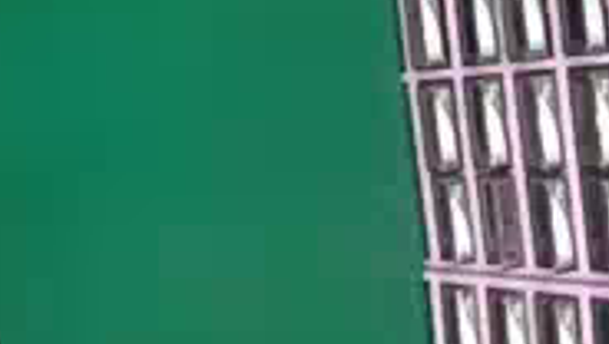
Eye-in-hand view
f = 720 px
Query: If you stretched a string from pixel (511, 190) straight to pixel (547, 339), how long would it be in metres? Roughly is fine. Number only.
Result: 0.12
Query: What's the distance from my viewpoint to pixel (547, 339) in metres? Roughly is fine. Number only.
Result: 0.55
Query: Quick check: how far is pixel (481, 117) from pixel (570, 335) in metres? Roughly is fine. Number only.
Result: 0.18
